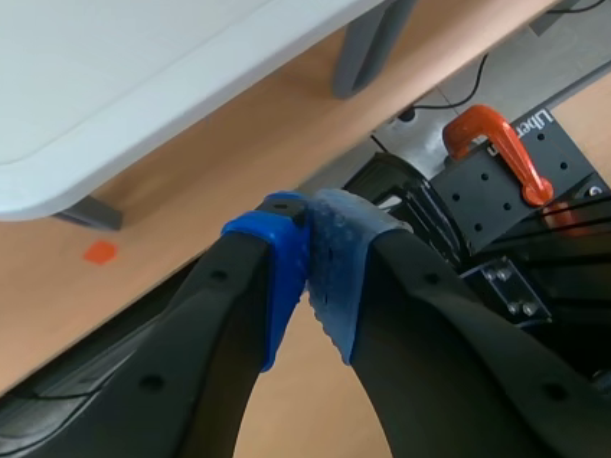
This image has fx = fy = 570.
**Question:** What's the camera depth reading for the spot at pixel (136, 127)? Roughly is fine.
**Answer:** approx. 10 inches

**Question:** depth of the worktop near (81, 13)
Roughly is fine.
**Answer:** approx. 10 inches

**Question:** Estimate the distance between the camera and the spot at pixel (74, 186). Roughly is fine.
**Answer:** approx. 10 inches

**Question:** Say the depth of the spot at pixel (482, 29). Roughly is fine.
**Answer:** approx. 20 inches

